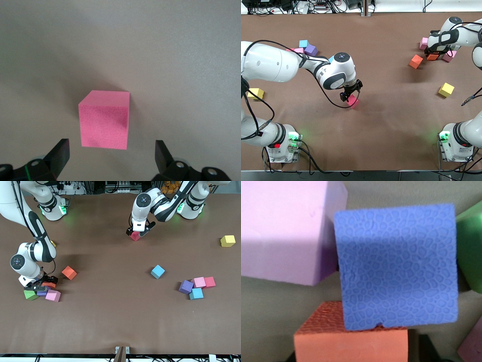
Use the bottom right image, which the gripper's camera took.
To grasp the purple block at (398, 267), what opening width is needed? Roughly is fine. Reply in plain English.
Width-wise, the purple block at (398, 267) comes in at 6 cm.

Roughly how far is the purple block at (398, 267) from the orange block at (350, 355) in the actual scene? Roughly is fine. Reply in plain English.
The orange block at (350, 355) lies at a distance from the purple block at (398, 267) of about 5 cm.

